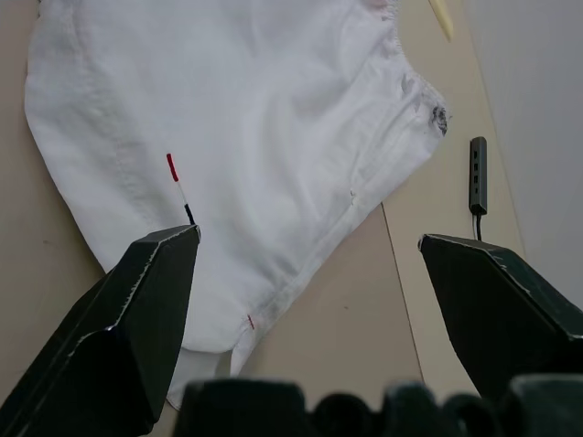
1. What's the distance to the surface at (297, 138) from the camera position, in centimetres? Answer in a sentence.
The surface at (297, 138) sits about 23 centimetres away.
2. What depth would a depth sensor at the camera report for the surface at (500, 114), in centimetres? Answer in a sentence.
That's 56 centimetres.
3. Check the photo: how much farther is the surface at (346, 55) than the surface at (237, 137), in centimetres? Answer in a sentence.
That's about 9 centimetres.
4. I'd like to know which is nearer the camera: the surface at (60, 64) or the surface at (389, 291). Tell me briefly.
Should be the surface at (60, 64).
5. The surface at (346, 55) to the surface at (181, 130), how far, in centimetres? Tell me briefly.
Looks like 18 centimetres.
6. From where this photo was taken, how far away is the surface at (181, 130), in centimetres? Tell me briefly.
Approximately 17 centimetres.
